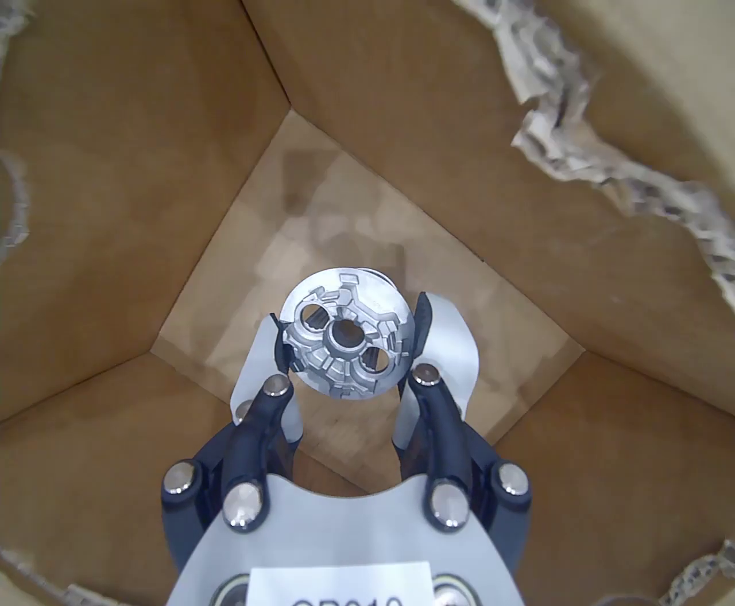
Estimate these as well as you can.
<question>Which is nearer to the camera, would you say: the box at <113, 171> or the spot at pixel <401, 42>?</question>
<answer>spot at pixel <401, 42></answer>
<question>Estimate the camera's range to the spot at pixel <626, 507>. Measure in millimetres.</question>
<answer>134</answer>
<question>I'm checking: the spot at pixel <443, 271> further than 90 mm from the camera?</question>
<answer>yes</answer>
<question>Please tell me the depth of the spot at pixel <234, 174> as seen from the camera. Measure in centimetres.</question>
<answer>18.0</answer>
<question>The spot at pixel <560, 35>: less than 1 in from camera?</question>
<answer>no</answer>
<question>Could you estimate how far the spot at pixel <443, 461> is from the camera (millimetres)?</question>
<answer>65</answer>
